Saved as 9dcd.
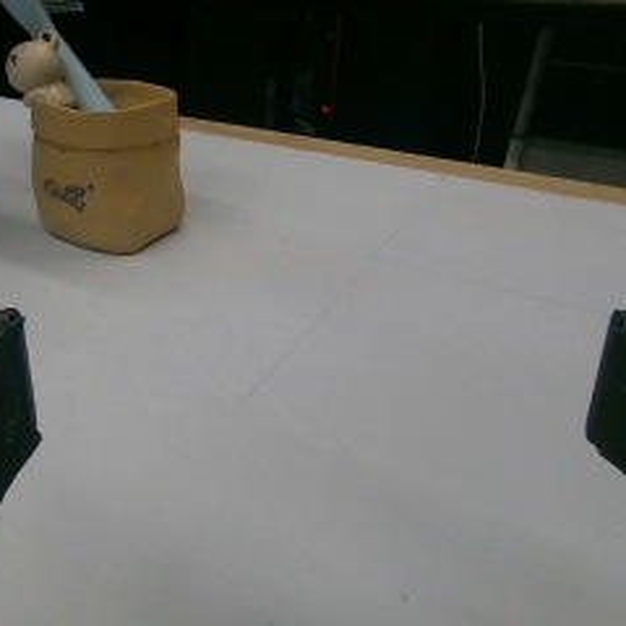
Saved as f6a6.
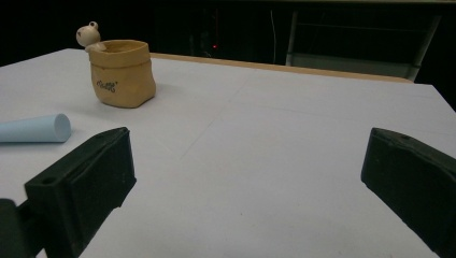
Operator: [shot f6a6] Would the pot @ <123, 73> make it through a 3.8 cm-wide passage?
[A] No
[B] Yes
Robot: [A] No
